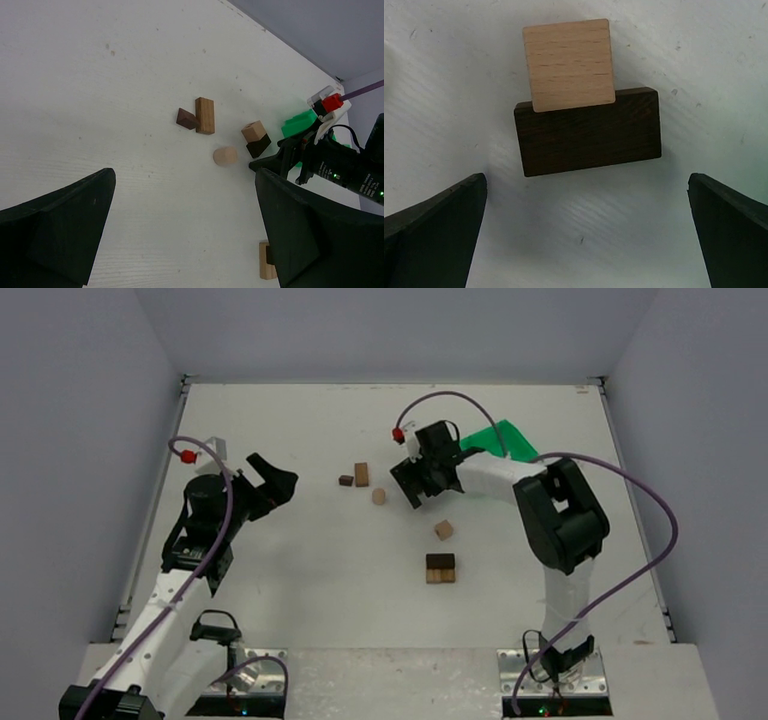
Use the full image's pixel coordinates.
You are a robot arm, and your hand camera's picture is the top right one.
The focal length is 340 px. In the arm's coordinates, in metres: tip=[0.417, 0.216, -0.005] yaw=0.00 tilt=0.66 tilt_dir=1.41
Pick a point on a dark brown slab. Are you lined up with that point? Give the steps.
Dark brown slab: pixel (595, 135)
Spot straight below the gripper: (589, 172)
Error right in the picture ≈ 0.002 m
Error up in the picture ≈ 0.018 m
Picture right, in the arm's axes = (cos(yaw), sin(yaw)) = (cos(0.00), sin(0.00)) = (1.000, 0.000)
Picture up, in the arm's axes = (-sin(yaw), cos(yaw)) = (0.000, 1.000)
Move = error right × picture right + error up × picture up = 0.002 × (1.000, 0.000) + 0.018 × (0.000, 1.000) = (0.002, 0.018) m
New position = tip + move = (0.417, 0.216) + (0.002, 0.018) = (0.419, 0.234) m
Distance to move = √(0.002² + 0.018²) = 0.018 m
Lined up (within 0.02 m)? 0.018 < 0.02, so yes
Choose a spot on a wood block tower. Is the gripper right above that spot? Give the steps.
Wood block tower: pixel (581, 102)
Spot straight below the gripper: (589, 172)
Error right in the picture ≈ -0.004 m
Error up in the picture ≈ 0.034 m
Picture right, in the arm's axes = (cos(yaw), sin(yaw)) = (cos(0.00), sin(0.00)) = (1.000, 0.000)
Picture up, in the arm's axes = (-sin(yaw), cos(yaw)) = (0.000, 1.000)
Move = error right × picture right + error up × picture up = -0.004 × (1.000, 0.000) + 0.034 × (0.000, 1.000) = (-0.004, 0.034) m
New position = tip + move = (0.417, 0.216) + (-0.004, 0.034) = (0.413, 0.250) m
Distance to move = √((-0.004)² + 0.034²) = 0.034 m
Lined up (within 0.02 m)? 0.034 ≥ 0.02, so no
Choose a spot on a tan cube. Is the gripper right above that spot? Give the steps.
Tan cube: pixel (569, 62)
Spot straight below the gripper: (589, 172)
Error right in the picture ≈ -0.009 m
Error up in the picture ≈ 0.048 m
Picture right, in the arm's axes = (cos(yaw), sin(yaw)) = (cos(0.00), sin(0.00)) = (1.000, 0.000)
Picture up, in the arm's axes = (-sin(yaw), cos(yaw)) = (0.000, 1.000)
Move = error right × picture right + error up × picture up = -0.009 × (1.000, 0.000) + 0.048 × (0.000, 1.000) = (-0.009, 0.048) m
New position = tip + move = (0.417, 0.216) + (-0.009, 0.048) = (0.408, 0.264) m
Distance to move = √((-0.009)² + 0.048²) = 0.049 m
Lined up (within 0.02 m)? 0.049 ≥ 0.02, so no
